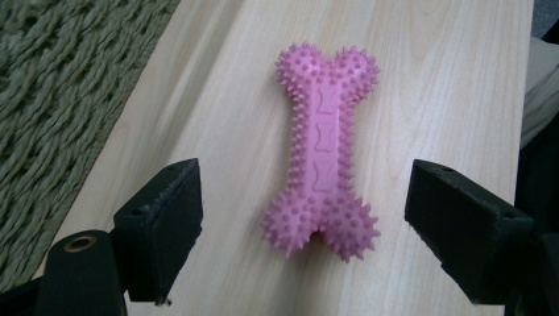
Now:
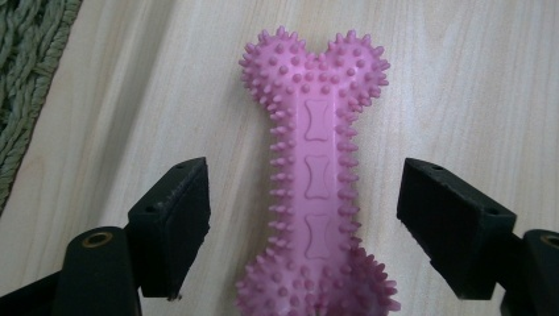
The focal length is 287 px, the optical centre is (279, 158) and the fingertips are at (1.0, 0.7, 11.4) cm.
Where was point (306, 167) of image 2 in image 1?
[317, 130]
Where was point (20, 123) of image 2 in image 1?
[121, 95]
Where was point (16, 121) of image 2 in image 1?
[119, 94]
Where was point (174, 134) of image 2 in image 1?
[222, 114]
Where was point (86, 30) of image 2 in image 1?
[168, 42]
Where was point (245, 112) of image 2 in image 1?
[275, 101]
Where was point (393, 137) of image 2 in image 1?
[384, 127]
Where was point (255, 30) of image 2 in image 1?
[286, 46]
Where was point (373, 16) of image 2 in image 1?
[372, 42]
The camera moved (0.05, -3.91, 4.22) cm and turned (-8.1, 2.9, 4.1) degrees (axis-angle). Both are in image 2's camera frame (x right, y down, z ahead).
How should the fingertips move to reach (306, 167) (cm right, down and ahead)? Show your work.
In image 1: (317, 130)
Lens distortion: small
With the camera's turn undone = (317, 130) rotated by (8.1, -2.9, -4.1) degrees = (299, 86)
Parallax in y = 86 - 167 = -81 px
Pixels from centre = 86 - 158 = -72 px
Depth = (focal length * move down - pixels from centre * move ahead) / parallax = (287 * (-3.91) - (-72) * 4.22) / (-81) = (-1122.17 - (-303.84)) / (-81) = -818.33 / (-81) = 10.1 cm
Right of the camera = (x - centre x) * depth / focal length = (306 - 279) * 10.1 / 287 = 1.0 cm
Down from the camera = (y - centre y) * depth / focal length = (167 - 158) * 10.1 / 287 = 0.3 cm
From the fingertips = (right, down, depth) - fingertips = (1.0, 0.3, 10.1) - (1.0, 0.7, 11.4) = (0.0, -0.4, -1.3) cm
Is that point where the fingertips would close? yes
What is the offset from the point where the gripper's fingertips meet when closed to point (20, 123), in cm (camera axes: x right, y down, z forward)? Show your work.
In image 1: (121, 95)
Lens distortion: small
With the camera's turn undone = (121, 95) rotated by (8.1, -2.9, -4.1) degrees = (89, 61)
Parallax in x = 89 - 20 = 69 px
Pixels from centre = 89 - 279 = -190 px
Depth = (focal length * move right - pixels from centre * move ahead) / parallax = (287 * 0.05 - (-190) * 4.22) / 69 = (14.35 - (-801.8)) / 69 = 816.15 / 69 = 11.8 cm
Right of the camera: about -10.8 cm
Down from the camera: about -1.5 cm
From the fingertips = (right, down, depth) - fingertips = (-10.8, -1.5, 11.8) - (1.0, 0.7, 11.4) = (-11.8, -2.2, 0.4) cm
Is that point where the fingertips would close? no
